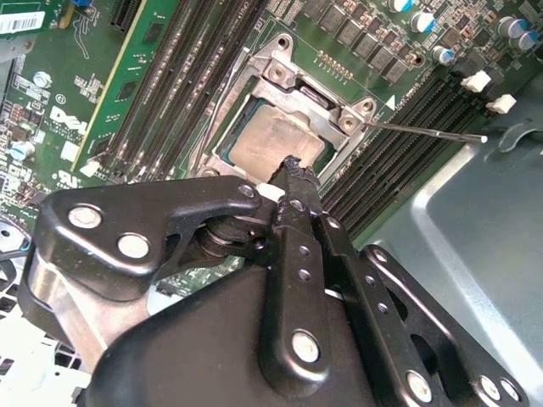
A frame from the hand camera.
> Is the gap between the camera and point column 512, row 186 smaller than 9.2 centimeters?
Nope.
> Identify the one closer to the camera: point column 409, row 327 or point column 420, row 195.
Point column 409, row 327.
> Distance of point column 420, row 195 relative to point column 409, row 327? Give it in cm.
12.9 centimeters.
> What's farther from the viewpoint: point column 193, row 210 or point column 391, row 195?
Point column 391, row 195.
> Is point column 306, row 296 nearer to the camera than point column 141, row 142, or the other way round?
Point column 306, row 296.
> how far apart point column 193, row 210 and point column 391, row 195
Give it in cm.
15.4 centimeters.
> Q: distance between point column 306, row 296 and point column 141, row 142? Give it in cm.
14.7 centimeters.
